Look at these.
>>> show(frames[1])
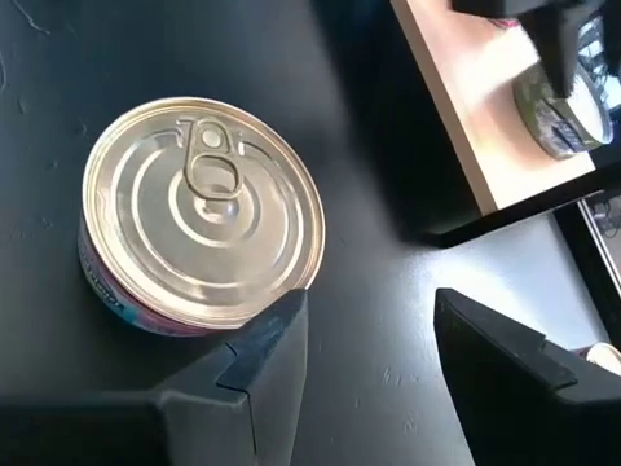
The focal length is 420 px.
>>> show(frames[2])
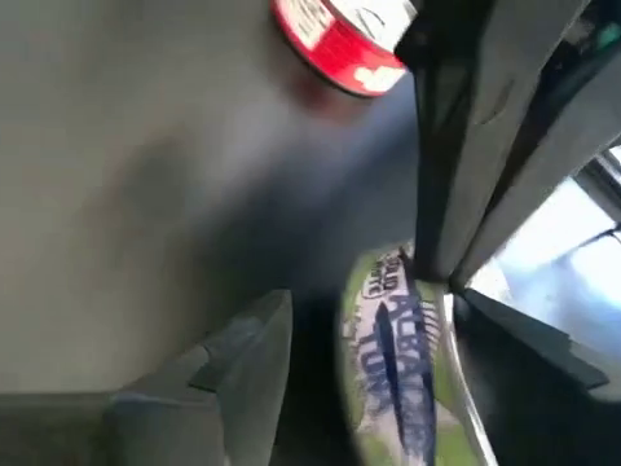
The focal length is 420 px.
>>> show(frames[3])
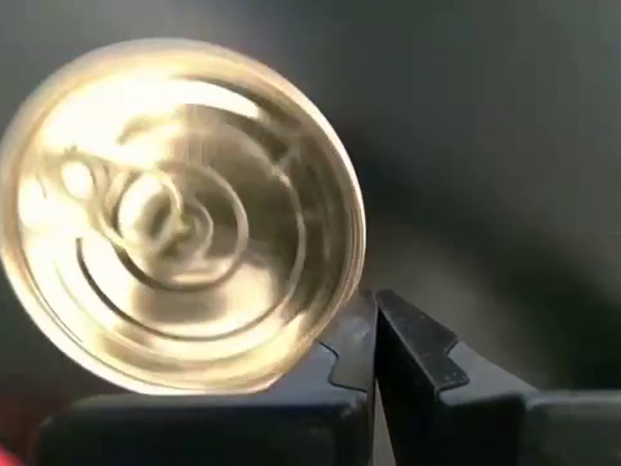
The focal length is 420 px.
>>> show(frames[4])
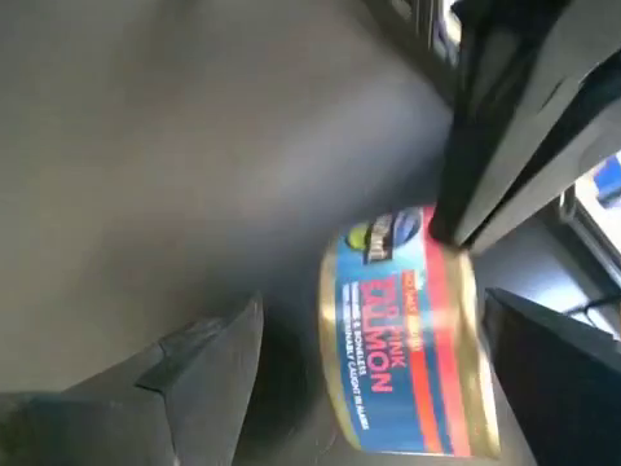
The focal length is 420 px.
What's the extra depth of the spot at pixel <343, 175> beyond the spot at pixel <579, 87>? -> 15.8 cm
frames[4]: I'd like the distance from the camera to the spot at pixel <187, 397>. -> 6.6 cm
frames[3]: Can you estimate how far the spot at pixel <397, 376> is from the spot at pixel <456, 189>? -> 8.5 cm
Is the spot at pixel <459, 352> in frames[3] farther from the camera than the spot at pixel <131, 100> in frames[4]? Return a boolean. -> False
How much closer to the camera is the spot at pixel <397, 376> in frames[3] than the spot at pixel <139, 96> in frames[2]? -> 7.0 cm
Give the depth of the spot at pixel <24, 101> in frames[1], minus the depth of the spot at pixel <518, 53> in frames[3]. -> 3.7 cm
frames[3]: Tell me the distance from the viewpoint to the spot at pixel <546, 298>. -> 15.2 cm
